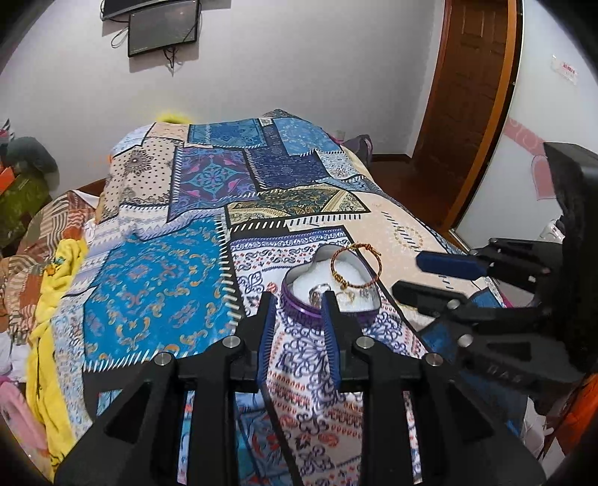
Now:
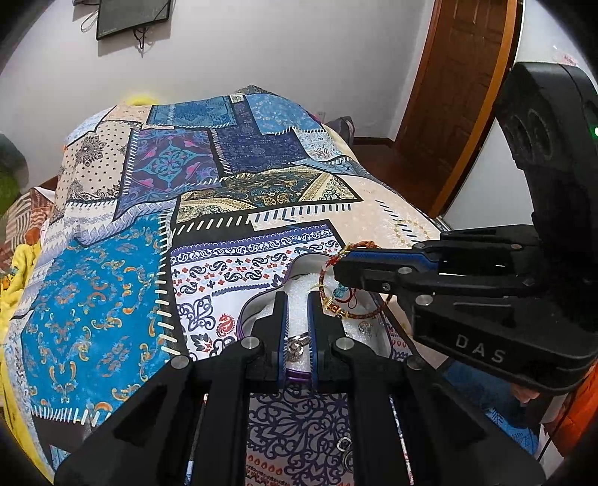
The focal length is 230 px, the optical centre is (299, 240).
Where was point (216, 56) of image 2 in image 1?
[242, 77]
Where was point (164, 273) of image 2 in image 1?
[226, 256]
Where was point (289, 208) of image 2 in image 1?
[314, 216]
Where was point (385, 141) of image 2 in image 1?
[402, 157]
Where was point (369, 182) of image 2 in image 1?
[378, 197]
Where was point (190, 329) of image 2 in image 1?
[246, 292]
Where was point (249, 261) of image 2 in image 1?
[287, 251]
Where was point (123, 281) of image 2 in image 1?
[189, 264]
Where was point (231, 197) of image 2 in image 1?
[271, 207]
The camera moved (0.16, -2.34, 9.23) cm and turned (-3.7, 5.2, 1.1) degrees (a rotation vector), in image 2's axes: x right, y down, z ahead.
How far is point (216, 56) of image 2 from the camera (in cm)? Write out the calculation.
Same point in image 1: (242, 77)
Lens distortion: too large to triangulate
Depth ≈ 88.5 cm
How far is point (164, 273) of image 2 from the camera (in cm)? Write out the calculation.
Same point in image 1: (226, 256)
Lens distortion: too large to triangulate
Depth ≈ 17.0 cm
